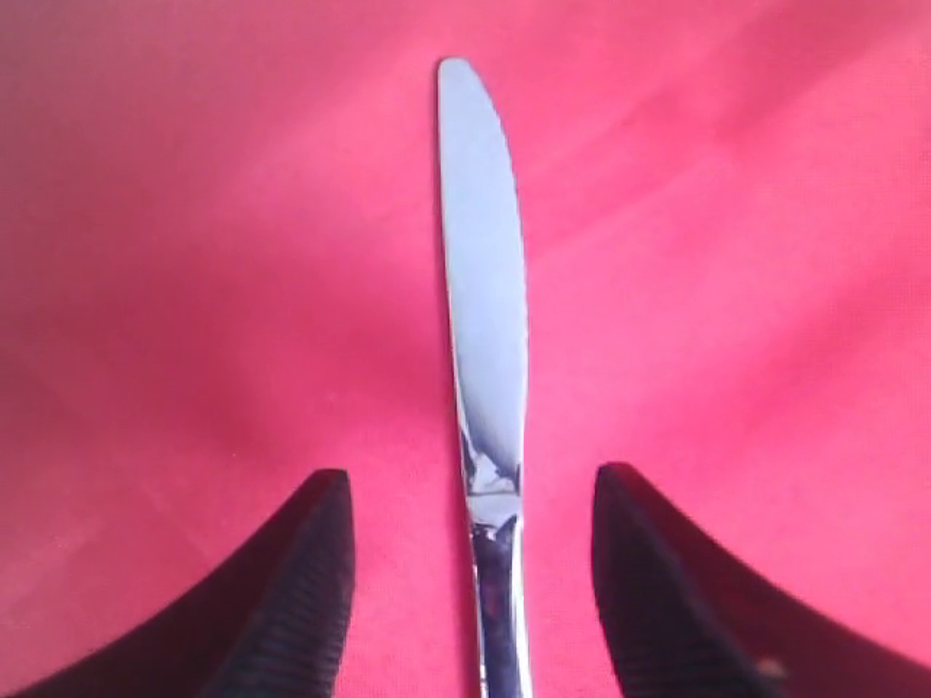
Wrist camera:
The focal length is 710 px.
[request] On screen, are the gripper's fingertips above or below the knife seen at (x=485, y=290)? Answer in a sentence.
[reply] The gripper's fingertips appear below the knife seen at (x=485, y=290) in the image.
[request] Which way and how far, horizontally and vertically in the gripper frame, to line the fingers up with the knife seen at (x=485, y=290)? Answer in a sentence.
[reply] Aligning the claw with the knife seen at (x=485, y=290) in the gripper frame takes 0.004 meters right and 0.025 meters up.
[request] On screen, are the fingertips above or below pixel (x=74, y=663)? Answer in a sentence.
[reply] The fingertips appear above pixel (x=74, y=663) in the shot.
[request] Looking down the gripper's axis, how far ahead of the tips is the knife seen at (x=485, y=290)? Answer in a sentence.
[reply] Measured along the approach axis, the fingertips are short of the knife seen at (x=485, y=290) by 0.048 meters.
